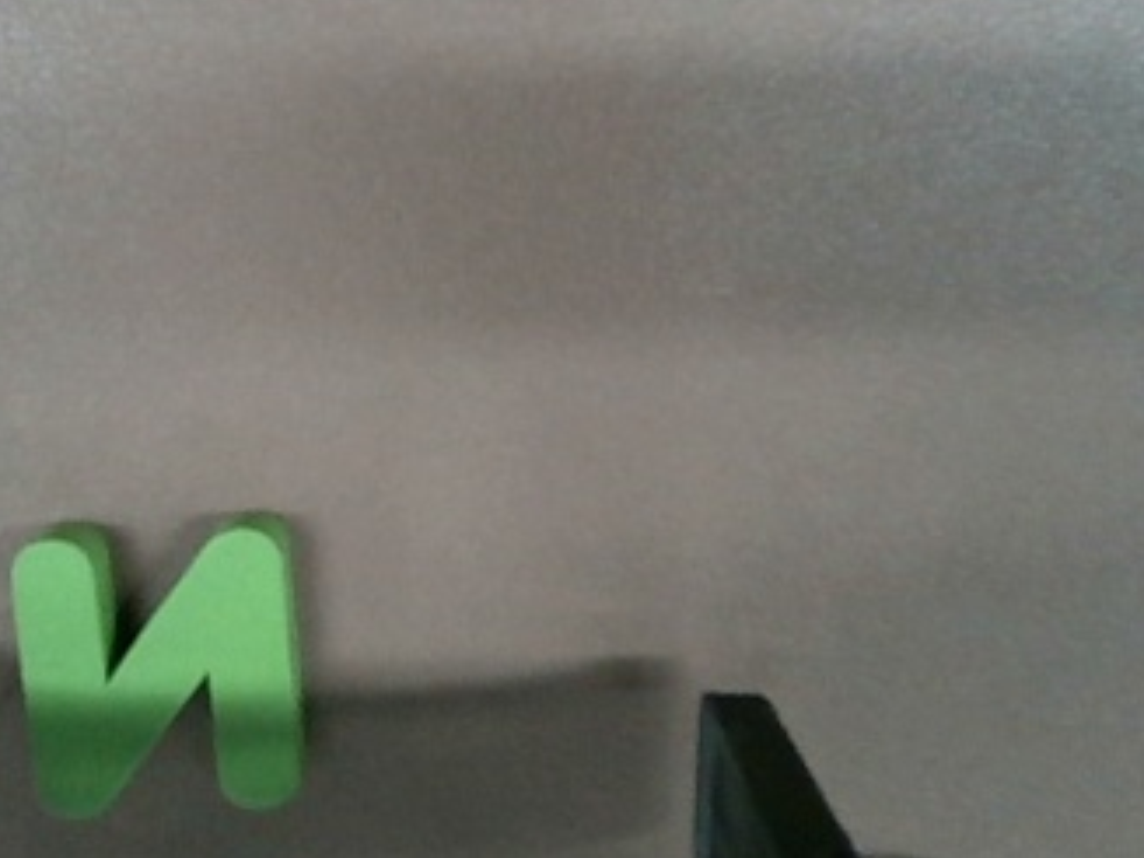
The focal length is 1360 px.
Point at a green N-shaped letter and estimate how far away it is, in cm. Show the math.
Location: (99, 709)
Edges: (24, 675), (300, 659)
Apparent size = sqrt((300 - 24)^2 + (675 - 659)^2) = 276 px
Real size: about 3.0 cm
Distance = focal length * real size / apparent size = 1360 * 3.0 / 276 = 14.8 cm
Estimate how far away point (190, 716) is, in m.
0.16
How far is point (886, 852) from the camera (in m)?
0.16
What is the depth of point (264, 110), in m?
0.15
